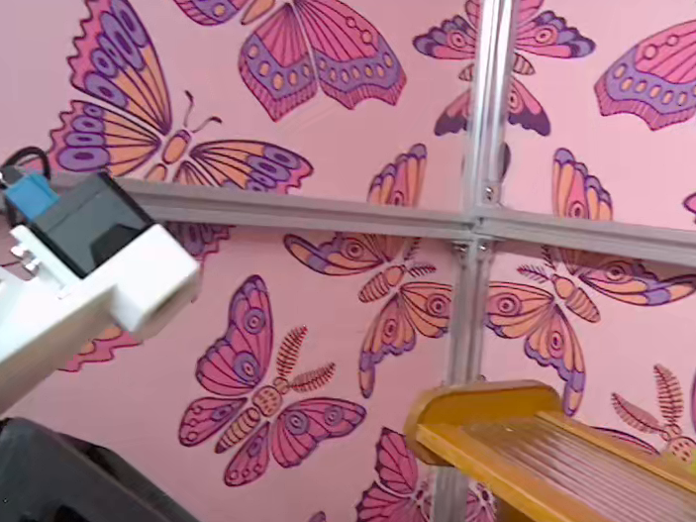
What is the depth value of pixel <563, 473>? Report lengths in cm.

approximately 30.7 cm

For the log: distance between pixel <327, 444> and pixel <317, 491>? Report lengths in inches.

approximately 2.1 in

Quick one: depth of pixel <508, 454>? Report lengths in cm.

approximately 32.8 cm

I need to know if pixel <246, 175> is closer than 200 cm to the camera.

yes

